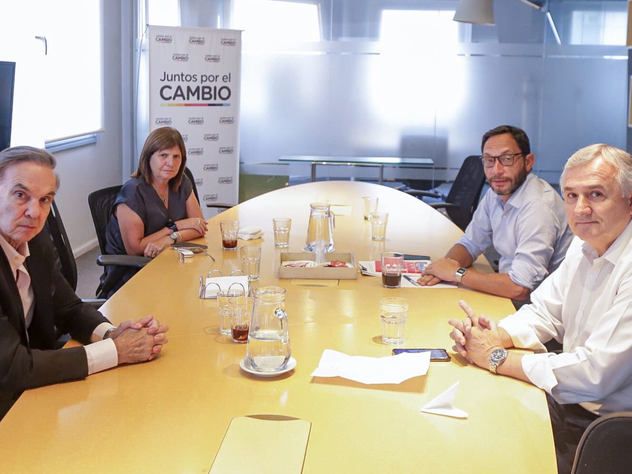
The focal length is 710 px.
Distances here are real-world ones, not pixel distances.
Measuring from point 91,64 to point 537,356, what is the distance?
5.86 meters

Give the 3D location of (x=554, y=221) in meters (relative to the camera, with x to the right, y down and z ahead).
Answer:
(0.94, -0.06, 2.82)

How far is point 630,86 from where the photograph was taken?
5566mm

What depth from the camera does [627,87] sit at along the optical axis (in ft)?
24.4

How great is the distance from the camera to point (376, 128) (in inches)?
303

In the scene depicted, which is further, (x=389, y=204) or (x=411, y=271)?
(x=389, y=204)

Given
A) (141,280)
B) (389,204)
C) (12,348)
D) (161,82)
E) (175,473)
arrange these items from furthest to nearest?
(161,82) > (389,204) > (141,280) > (12,348) > (175,473)

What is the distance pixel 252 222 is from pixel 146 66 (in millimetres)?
4325

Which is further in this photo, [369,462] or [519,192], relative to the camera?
[519,192]

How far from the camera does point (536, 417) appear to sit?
5.06 feet

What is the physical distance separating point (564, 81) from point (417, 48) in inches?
62.3

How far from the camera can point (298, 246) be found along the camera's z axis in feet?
10.8

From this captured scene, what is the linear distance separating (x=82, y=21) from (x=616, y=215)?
5.68 metres

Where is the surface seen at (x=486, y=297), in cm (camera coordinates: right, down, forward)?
(60, 21, 250)

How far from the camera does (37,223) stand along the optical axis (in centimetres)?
199

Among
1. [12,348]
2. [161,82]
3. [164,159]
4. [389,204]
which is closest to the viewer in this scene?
[12,348]

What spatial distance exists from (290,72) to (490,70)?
6.88 ft

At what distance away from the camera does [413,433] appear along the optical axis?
4.73ft

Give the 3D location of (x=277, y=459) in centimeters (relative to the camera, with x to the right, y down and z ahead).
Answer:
(-7, 41, 133)

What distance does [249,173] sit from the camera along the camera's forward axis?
7817mm

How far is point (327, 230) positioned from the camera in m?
3.01

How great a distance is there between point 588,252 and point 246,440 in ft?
3.79
